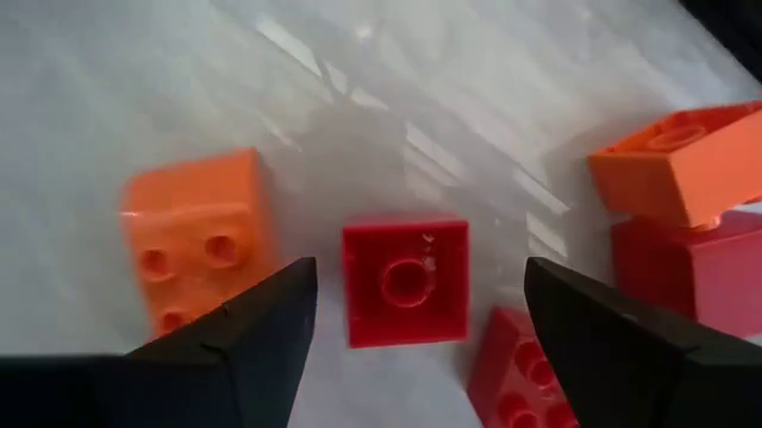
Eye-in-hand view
Question: 2 centimeters of clearance, enough for the red block at [406, 257]?
Answer: Nope.

Question: distance the orange block at [679, 172] and the red block at [406, 257]
(in centimeters) Reply in plain English.
Answer: Roughly 6.7 centimeters in a straight line.

